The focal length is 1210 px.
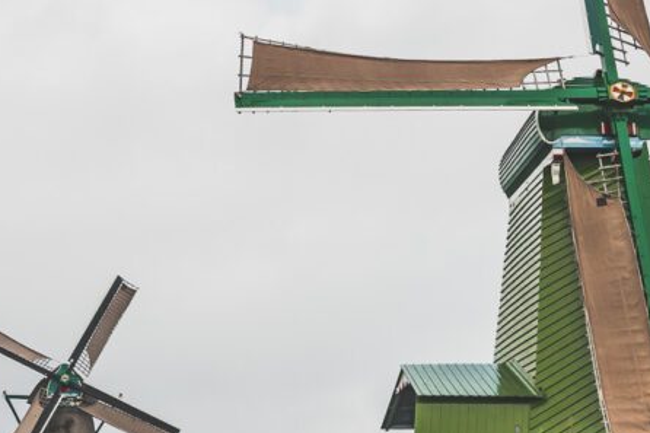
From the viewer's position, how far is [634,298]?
78.3 feet

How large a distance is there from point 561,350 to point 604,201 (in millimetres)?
3149

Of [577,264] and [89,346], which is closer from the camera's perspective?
[577,264]

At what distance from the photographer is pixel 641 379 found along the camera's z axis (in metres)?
23.3

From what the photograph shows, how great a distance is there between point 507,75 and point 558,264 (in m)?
4.09

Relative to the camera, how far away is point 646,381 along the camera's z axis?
23.2m

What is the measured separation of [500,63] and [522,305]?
17.5 feet

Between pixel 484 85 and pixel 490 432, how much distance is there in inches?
282

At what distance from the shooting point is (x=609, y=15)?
26.8 meters

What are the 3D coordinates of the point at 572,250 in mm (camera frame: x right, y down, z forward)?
(5124, 703, 25254)

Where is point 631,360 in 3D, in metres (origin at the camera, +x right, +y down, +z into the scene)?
(5.91, 2.79, 23.39)

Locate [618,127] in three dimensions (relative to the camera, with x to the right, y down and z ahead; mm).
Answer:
(6072, -1829, 25289)

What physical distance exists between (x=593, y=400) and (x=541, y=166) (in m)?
5.25

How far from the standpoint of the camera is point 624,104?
83.1 feet

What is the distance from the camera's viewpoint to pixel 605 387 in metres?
23.2

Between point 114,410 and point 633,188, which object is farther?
point 114,410

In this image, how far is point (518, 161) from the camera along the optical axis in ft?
91.2

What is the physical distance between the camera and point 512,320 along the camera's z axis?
2752cm

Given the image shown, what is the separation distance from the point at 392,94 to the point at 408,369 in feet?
20.3

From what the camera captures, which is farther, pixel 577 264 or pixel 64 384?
pixel 64 384

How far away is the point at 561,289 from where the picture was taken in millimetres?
25187
